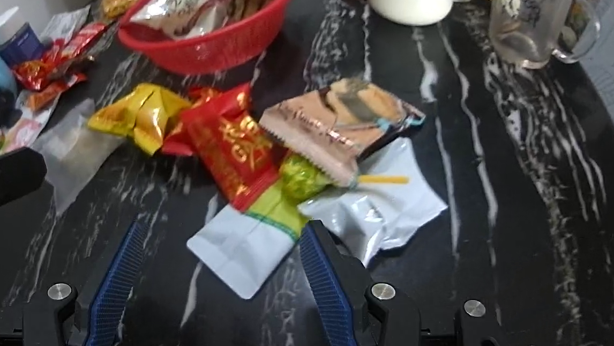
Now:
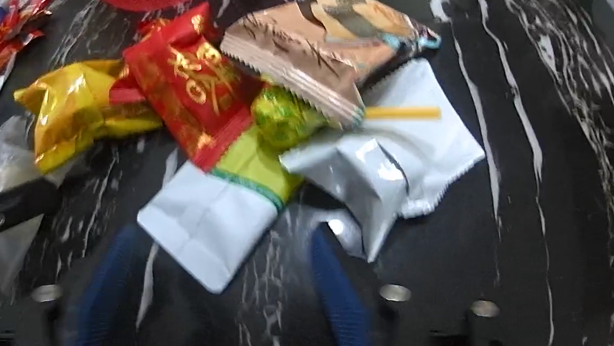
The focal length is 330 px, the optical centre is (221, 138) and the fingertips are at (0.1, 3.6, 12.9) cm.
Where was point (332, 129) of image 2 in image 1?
[336, 188]
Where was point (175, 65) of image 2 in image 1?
[224, 131]
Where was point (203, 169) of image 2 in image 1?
[240, 210]
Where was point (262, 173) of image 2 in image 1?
[283, 216]
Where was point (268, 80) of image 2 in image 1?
[291, 148]
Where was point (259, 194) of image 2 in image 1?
[281, 231]
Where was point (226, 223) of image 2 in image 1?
[256, 251]
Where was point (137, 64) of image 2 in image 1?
[192, 126]
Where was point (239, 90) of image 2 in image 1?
[270, 154]
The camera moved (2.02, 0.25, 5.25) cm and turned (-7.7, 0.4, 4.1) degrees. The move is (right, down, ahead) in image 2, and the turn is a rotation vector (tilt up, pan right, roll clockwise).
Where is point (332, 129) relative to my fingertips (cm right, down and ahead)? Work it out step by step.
In image 1: (336, 188)
Lens distortion: small
Corrected for the turn = (336, 188) rotated by (7.7, -0.4, -4.1) degrees = (334, 135)
Disparity in y = 135 - 129 = 6 px, too small to triangulate
Depth by eye ~ 11.6 cm
Right of the camera ~ 4.1 cm
Down from the camera ~ -0.3 cm
Offset = (right, down, depth) - fingertips = (4.1, -0.3, 11.6) - (0.1, 3.6, 12.9) = (4.0, -3.9, -1.3) cm
Is that point where the fingertips would close? no
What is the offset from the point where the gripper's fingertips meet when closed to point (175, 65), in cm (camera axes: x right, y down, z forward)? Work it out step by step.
In image 1: (224, 131)
Lens distortion: small
Corrected for the turn = (224, 131) rotated by (7.7, -0.4, -4.1) degrees = (220, 86)
Disparity in x = 220 - 175 = 45 px
Pixels from centre = 220 - 221 = -1 px
Depth = (focal length * move right - pixels from centre * move ahead) / disparity = (330 * 2.02 - (-1) * 5.25) / 45 = (666.6 - (-5.25)) / 45 = 671.85 / 45 = 14.9 cm
Right of the camera = (x - centre x) * depth / focal length = (175 - 221) * 14.9 / 330 = -2.1 cm
Down from the camera = (y - centre y) * depth / focal length = (65 - 138) * 14.9 / 330 = -3.3 cm
Offset = (right, down, depth) - fingertips = (-2.1, -3.3, 14.9) - (0.1, 3.6, 12.9) = (-2.2, -6.9, 2.0) cm
Is that point where the fingertips would close? no
